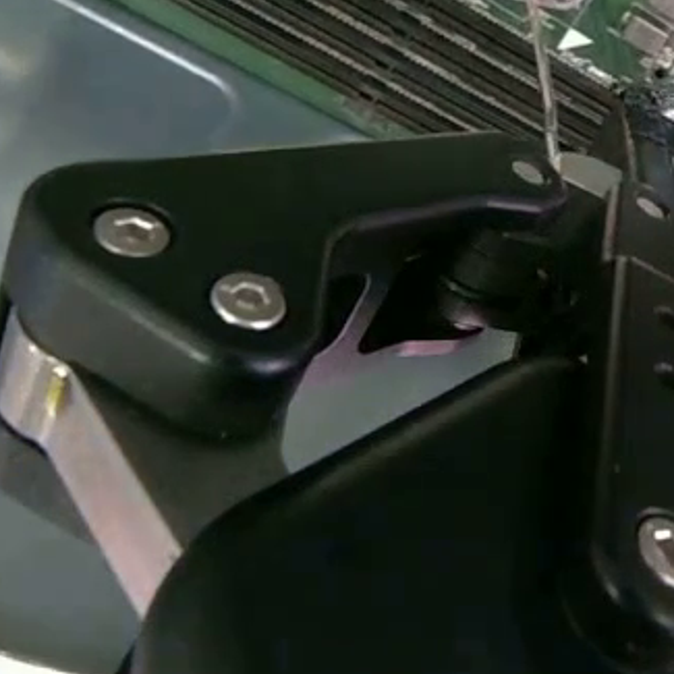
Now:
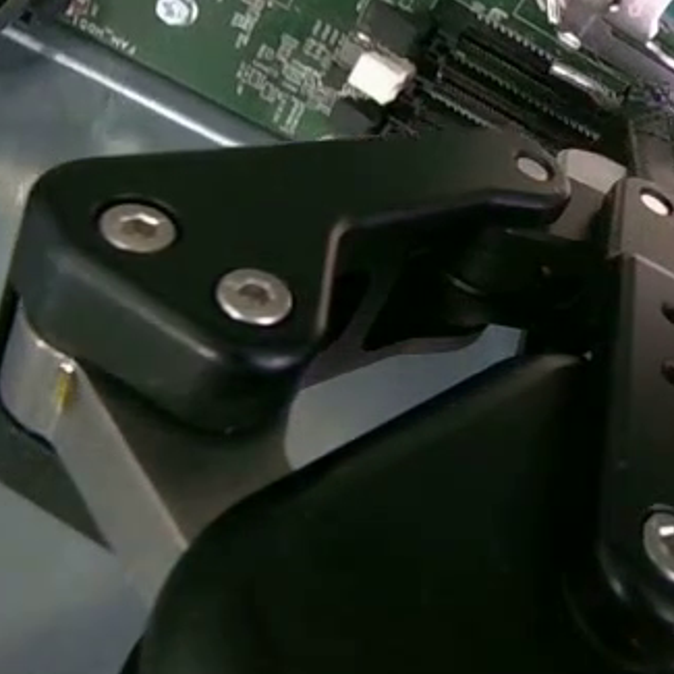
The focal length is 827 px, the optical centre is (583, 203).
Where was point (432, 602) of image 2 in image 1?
on the gripper
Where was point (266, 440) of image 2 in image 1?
on the gripper
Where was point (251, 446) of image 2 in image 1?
on the gripper
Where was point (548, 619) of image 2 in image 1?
on the gripper
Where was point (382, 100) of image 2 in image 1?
out of view
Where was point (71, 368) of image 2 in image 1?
on the gripper
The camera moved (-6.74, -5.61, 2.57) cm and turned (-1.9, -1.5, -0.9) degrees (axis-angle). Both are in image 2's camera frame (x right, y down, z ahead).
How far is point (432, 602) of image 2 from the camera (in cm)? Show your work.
Match in image 1: it moves with the camera, so can't triangulate
Depth by eye ≈ 5.8 cm
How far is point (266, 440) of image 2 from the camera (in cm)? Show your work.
Match in image 1: it moves with the camera, so can't triangulate
Depth by eye ≈ 7.3 cm
